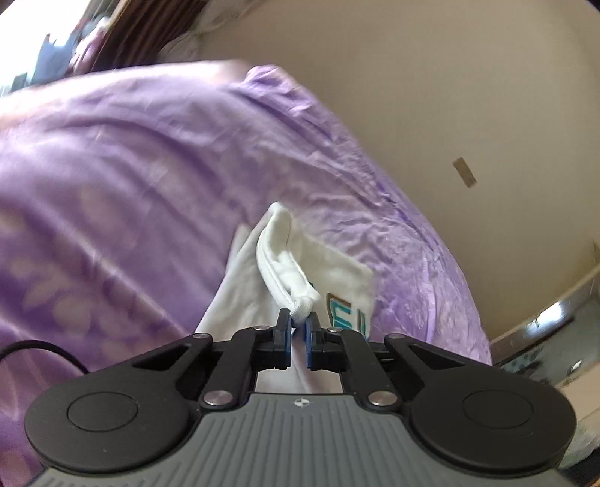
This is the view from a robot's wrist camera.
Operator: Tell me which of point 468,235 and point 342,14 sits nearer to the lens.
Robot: point 342,14
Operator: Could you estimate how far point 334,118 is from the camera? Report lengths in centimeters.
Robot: around 101 centimetres
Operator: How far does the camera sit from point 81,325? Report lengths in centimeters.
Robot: around 14 centimetres
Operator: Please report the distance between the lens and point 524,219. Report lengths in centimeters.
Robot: around 184 centimetres
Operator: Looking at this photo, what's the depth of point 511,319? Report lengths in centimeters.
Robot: around 241 centimetres
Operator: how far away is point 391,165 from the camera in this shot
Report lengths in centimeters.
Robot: around 184 centimetres
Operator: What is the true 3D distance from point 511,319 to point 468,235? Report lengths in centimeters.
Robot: around 140 centimetres
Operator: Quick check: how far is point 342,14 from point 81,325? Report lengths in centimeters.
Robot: around 197 centimetres
